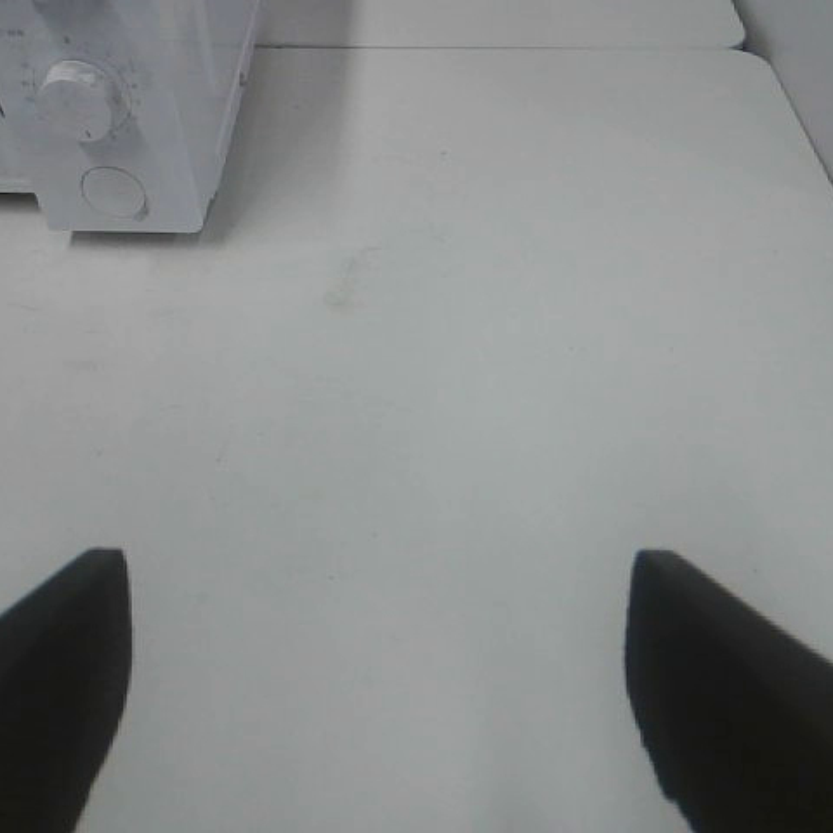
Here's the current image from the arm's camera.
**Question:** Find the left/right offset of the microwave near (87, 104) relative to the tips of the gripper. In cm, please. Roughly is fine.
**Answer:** 14 left

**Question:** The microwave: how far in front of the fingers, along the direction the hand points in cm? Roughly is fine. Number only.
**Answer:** 36

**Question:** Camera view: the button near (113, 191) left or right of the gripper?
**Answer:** left

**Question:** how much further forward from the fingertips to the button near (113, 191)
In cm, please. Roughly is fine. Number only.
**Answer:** 40

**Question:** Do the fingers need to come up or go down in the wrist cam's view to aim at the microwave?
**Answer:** up

